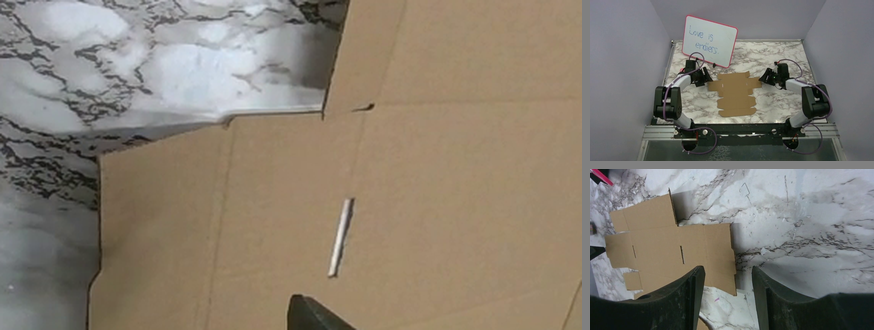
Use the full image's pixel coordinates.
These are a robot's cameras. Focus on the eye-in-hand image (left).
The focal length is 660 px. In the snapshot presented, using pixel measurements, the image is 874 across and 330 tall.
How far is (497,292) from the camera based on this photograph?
12.21 inches

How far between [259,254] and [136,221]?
5.1 centimetres

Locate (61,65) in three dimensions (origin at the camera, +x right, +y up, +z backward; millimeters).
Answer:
(-54, 24, -152)

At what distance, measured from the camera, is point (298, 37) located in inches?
7.68

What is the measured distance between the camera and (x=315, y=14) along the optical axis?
19.6cm

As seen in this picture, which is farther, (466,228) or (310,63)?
(466,228)

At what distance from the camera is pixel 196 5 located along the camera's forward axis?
17.0 centimetres

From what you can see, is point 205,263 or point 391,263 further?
point 391,263

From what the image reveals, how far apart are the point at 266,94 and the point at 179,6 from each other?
3.9 cm

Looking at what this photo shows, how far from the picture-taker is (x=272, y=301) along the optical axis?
0.732 feet

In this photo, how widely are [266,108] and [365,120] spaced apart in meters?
0.041

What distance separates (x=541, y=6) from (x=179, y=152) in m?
0.148

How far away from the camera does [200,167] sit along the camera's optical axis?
0.185m

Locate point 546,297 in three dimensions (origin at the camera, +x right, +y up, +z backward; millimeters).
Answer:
(120, -64, -341)

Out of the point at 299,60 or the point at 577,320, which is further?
the point at 577,320

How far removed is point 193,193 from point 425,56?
0.300 feet

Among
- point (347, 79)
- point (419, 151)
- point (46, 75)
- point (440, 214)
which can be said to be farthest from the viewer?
point (440, 214)

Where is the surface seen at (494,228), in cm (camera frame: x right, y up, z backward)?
(8.1, -2.6, -29.0)

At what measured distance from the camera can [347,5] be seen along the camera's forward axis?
0.195 metres

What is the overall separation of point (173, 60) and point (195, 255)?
0.058 metres

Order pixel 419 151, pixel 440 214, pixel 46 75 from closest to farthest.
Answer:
pixel 46 75, pixel 419 151, pixel 440 214

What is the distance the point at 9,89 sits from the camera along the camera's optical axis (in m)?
0.146

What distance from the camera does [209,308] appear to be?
0.206 meters
